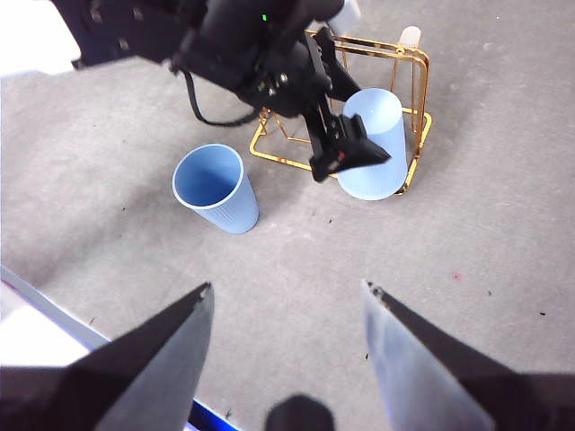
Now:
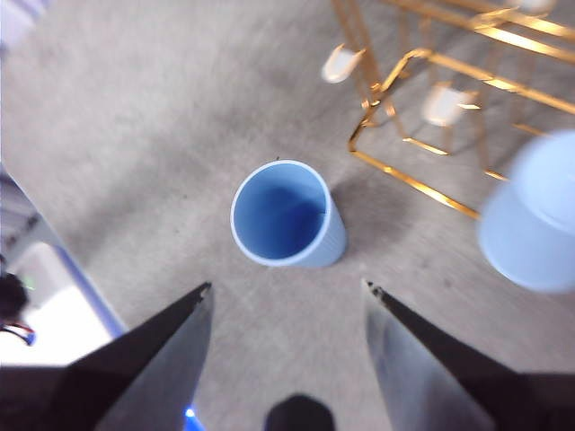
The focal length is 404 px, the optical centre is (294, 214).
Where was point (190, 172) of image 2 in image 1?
[126, 190]
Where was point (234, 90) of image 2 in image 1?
[155, 126]
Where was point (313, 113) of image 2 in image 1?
[220, 133]
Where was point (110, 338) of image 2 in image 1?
[68, 334]
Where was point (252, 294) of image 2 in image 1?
[192, 265]
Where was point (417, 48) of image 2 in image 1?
hidden
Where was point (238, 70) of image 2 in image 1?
[157, 113]
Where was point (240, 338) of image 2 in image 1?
hidden
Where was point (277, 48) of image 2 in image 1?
[185, 95]
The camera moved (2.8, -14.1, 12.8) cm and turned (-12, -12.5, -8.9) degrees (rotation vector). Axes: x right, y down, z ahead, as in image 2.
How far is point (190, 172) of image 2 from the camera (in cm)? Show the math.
Same point in image 1: (126, 190)
Lens distortion: small
Without the rotation = (126, 190) rotated by (12, 12.5, 8.9) degrees = (230, 88)
Parallax in y = 88 − 172 = -84 px
Pixels from centre = 88 − 214 = -126 px
Depth = (focal length × move down − pixels from centre × move ahead) / parallax = (404 × (-14.1) − (-126) × 12.8) / (-84) = (-5696.4 − (-1612.8)) / (-84) = -4083.6 / (-84) = 48.6 cm
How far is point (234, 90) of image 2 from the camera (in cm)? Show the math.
Same point in image 1: (155, 126)
Lens distortion: small
Without the rotation = (155, 126) rotated by (12, 12.5, 8.9) degrees = (264, 24)
Parallax in y = 24 − 90 = -66 px
Pixels from centre = 24 − 214 = -190 px
Depth = (focal length × move down − pixels from centre × move ahead) / parallax = (404 × (-14.1) − (-190) × 12.8) / (-66) = (-5696.4 − (-2432)) / (-66) = -3264.4 / (-66) = 49.5 cm
